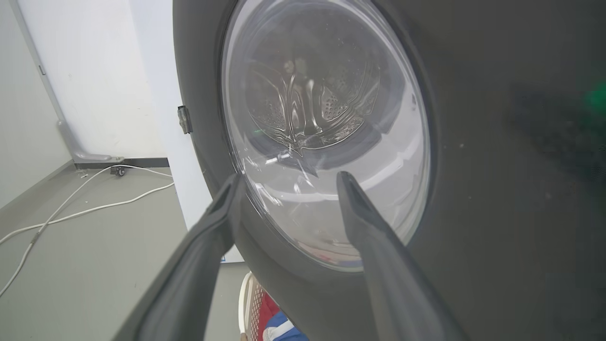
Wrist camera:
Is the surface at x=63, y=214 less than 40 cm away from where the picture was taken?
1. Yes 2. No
2.

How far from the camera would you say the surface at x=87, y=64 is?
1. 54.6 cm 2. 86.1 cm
2.

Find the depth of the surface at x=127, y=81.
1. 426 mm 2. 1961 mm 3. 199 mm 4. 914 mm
4.

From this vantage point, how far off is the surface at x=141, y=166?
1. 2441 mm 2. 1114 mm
2.

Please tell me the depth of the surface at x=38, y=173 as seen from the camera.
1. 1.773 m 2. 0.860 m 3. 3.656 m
2.

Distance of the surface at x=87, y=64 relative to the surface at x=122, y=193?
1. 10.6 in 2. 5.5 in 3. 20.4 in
3.

